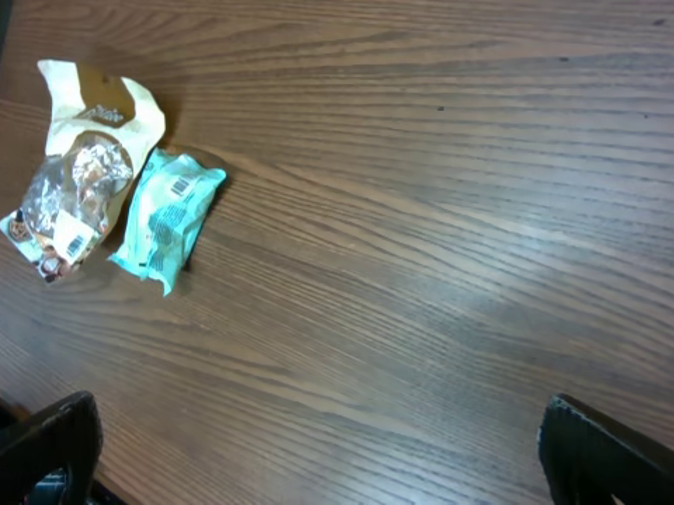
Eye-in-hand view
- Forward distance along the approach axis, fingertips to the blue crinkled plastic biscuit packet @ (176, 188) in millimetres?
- 312 millimetres
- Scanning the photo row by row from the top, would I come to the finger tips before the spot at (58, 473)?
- yes
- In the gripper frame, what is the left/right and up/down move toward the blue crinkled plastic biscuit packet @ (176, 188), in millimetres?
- 126 millimetres left, then 45 millimetres down
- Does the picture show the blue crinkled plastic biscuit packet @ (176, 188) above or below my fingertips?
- above
